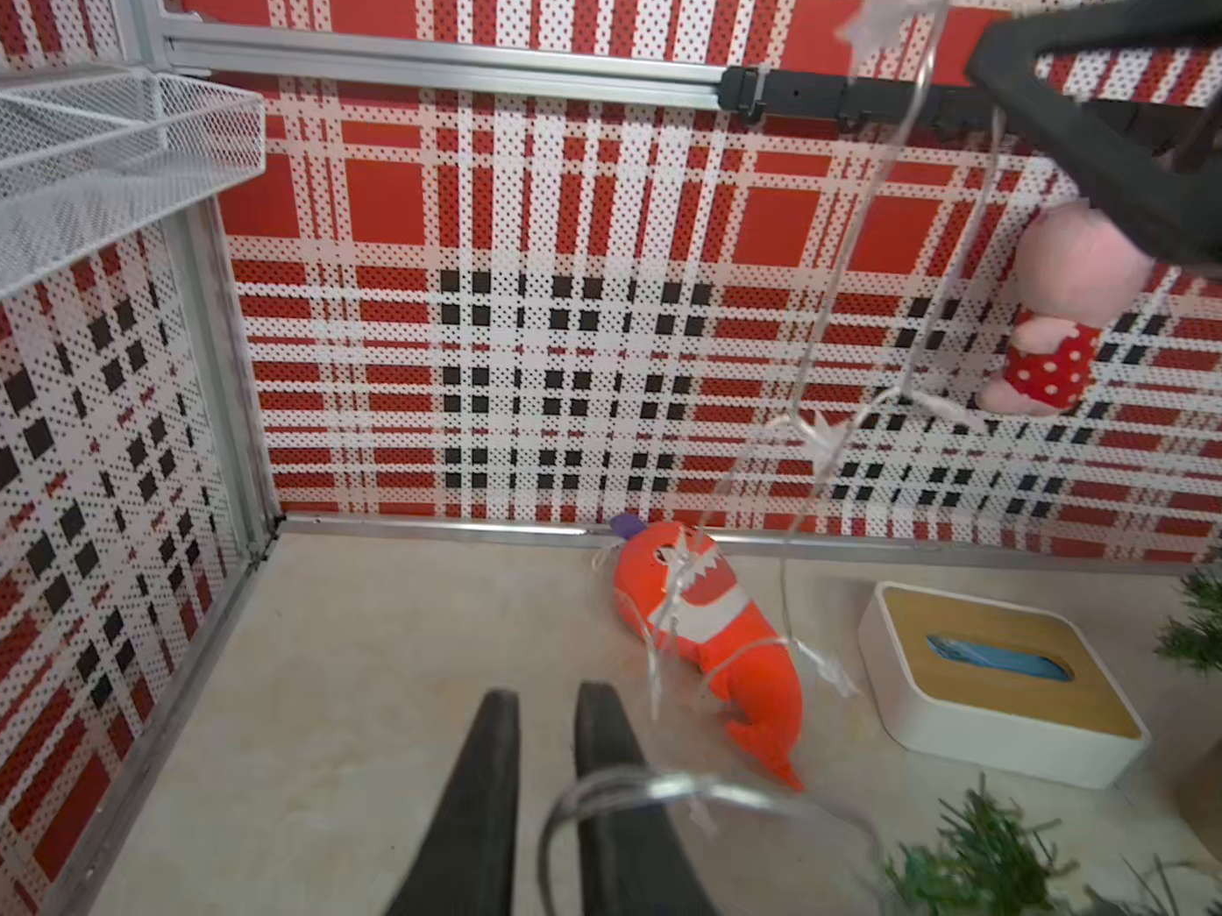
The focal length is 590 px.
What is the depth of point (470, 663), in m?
0.54
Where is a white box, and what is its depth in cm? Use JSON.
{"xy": [993, 716], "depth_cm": 46.7}
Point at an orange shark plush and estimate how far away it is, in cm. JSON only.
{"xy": [713, 618], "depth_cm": 50.4}
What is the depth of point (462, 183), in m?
0.53
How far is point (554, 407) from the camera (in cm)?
65.9
